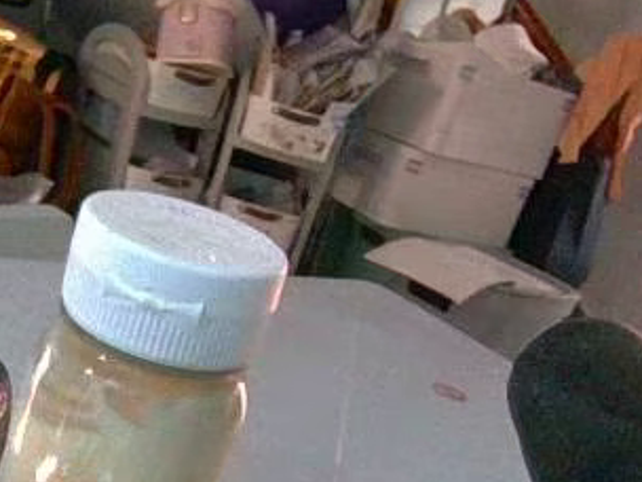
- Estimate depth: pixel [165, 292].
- 14.3 centimetres
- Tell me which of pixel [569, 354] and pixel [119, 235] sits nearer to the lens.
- Pixel [569, 354]
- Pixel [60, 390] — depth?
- 14.6 centimetres
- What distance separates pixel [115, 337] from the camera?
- 14.4 centimetres
